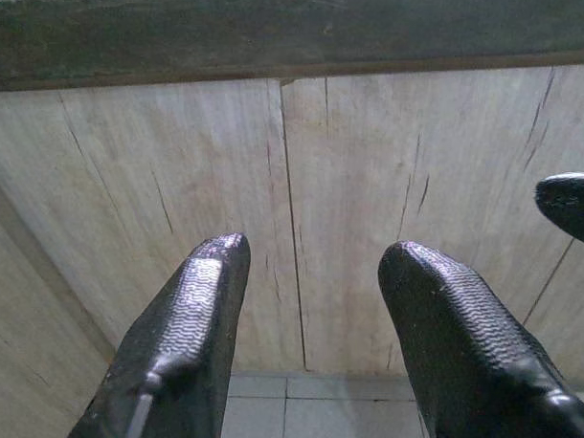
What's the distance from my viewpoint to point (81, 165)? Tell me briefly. 19.6in or so.
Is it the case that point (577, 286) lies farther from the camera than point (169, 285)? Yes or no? yes
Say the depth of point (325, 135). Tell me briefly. Estimated at 17.4in.
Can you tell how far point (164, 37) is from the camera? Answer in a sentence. I'd estimate 14.3in.
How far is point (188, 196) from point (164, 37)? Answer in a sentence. It comes to 8.3in.
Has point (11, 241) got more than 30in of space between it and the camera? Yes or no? no
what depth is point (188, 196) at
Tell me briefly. About 20.4in.
